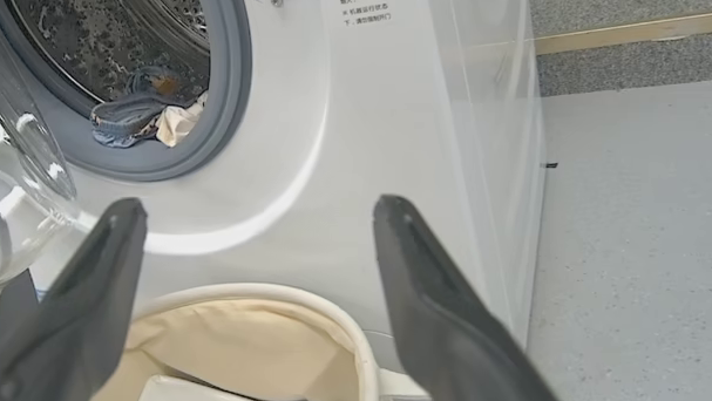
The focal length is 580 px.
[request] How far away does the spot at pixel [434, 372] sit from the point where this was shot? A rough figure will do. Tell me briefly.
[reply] Roughly 3 inches.
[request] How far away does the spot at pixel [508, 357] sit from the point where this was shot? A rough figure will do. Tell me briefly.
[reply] Roughly 3 inches.
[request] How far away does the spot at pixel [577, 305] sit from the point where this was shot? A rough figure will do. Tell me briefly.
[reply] Roughly 28 inches.
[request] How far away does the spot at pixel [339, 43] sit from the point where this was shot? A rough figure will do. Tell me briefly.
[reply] Roughly 15 inches.
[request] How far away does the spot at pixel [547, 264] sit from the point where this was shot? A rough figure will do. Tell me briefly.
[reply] Roughly 30 inches.
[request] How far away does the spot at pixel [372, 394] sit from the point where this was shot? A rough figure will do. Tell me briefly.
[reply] Roughly 17 inches.
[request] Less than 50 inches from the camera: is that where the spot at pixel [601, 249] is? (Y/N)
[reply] Y
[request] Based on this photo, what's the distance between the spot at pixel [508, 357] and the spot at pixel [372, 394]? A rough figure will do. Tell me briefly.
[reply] Roughly 14 inches.
